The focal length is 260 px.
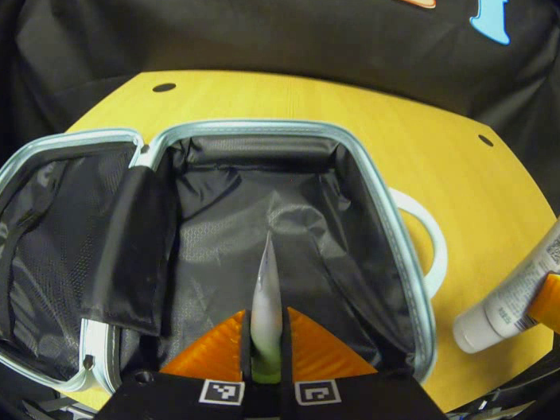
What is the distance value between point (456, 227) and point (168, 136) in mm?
397

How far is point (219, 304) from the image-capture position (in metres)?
0.193

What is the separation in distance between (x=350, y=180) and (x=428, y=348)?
19.9 cm

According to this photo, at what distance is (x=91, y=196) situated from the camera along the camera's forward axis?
213 millimetres

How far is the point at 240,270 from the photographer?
217 mm

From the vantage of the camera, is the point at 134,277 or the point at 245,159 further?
the point at 245,159

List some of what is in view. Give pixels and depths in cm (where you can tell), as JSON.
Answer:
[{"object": "tube", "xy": [266, 298]}, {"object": "open suitcase", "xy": [270, 130], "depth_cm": 26.6}]

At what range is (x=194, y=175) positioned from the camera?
0.908 feet

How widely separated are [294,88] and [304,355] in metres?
0.566

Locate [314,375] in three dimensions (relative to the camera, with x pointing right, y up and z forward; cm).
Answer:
(1.4, -7.0, 7.6)

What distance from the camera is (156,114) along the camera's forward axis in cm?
39.6

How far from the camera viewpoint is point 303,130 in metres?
0.270

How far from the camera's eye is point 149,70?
0.525 meters

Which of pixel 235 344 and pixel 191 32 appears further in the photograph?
pixel 191 32

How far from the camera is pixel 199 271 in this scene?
20.9 centimetres

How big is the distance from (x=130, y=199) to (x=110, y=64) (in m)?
0.649

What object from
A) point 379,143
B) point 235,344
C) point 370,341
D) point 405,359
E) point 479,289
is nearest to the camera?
point 235,344

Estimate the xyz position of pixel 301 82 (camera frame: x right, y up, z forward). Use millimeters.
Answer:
(55, 348, 541)
